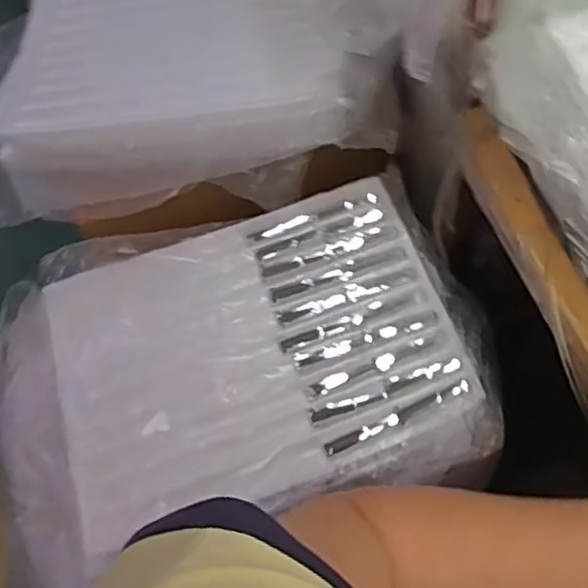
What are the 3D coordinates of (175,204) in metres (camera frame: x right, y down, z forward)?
(-0.141, -0.108, 0.809)

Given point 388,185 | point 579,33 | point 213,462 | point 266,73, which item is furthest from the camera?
point 266,73

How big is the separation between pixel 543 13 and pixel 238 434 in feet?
1.60

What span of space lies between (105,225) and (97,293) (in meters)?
0.08

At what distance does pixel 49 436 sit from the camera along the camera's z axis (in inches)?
29.34

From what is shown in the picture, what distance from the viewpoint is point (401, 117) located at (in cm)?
78.4

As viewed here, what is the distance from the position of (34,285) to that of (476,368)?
0.50 metres

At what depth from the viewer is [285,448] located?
69.4 cm

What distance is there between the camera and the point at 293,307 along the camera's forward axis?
2.514 ft

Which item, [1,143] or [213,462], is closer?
[213,462]

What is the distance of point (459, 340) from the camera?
71.3cm

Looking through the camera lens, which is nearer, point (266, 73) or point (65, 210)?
point (65, 210)

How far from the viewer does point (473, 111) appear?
57.8 cm

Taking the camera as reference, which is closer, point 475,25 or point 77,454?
point 475,25

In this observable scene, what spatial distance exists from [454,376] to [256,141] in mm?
377

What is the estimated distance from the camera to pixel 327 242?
798mm

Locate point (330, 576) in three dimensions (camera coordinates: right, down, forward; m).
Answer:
(0.016, 0.119, 0.293)

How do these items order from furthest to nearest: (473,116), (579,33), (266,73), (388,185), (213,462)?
(266,73) > (388,185) > (213,462) > (473,116) > (579,33)

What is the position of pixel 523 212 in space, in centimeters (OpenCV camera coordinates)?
(19.5, -6.9, 55.1)

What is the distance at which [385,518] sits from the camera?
39.1cm

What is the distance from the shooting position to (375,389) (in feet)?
2.30

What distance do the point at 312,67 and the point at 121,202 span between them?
39.6 centimetres

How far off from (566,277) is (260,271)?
374 millimetres
